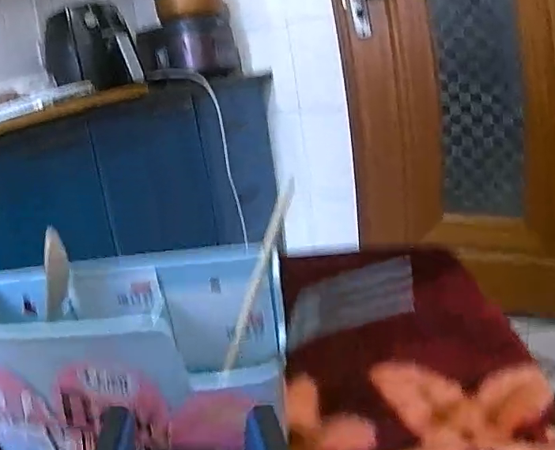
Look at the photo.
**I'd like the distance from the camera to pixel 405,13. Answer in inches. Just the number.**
49.2

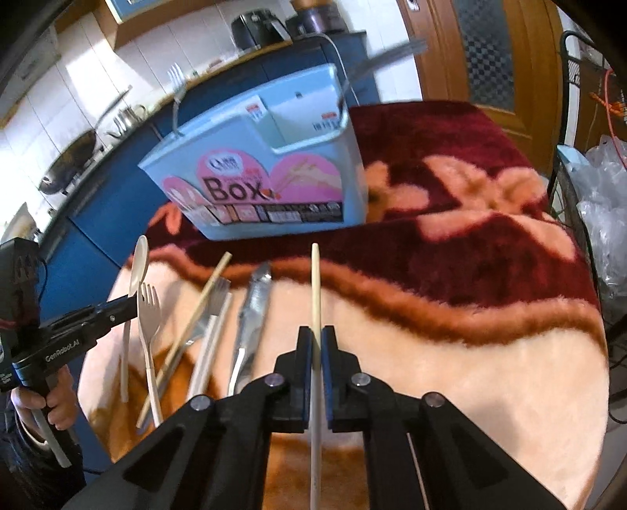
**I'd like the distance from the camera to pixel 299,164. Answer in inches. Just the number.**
5.7

